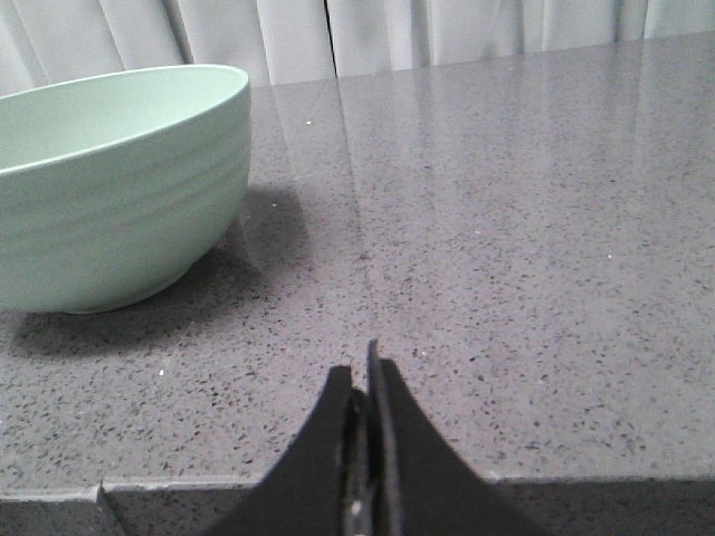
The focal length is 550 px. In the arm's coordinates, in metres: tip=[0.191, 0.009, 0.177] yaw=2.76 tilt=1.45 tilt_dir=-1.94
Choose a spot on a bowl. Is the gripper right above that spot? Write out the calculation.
Bowl: pixel (125, 164)
Going straight down, the gripper lands: below the image
Gap right in the image ~ -0.090 m
Gap up in the image ~ 0.122 m
Image right, in the arm's axes = (cos(yaw), sin(yaw)) = (cos(2.76), sin(2.76)) = (-0.928, 0.372)
Image up, in the arm's axes = (-sin(yaw), cos(yaw)) = (-0.372, -0.928)
Move = gap right * image right + gap up * image up = -0.090 * (-0.928, 0.372) + 0.122 * (-0.372, -0.928) = (0.038, -0.147) m
Goal = tip + move = (0.191, 0.009) + (0.038, -0.147) = (0.229, -0.138) m
Length of the move = sqrt(0.038**2 + (-0.147)**2) = 0.152 m
Lined up (within 0.02 m)? 0.152 >= 0.02, so no
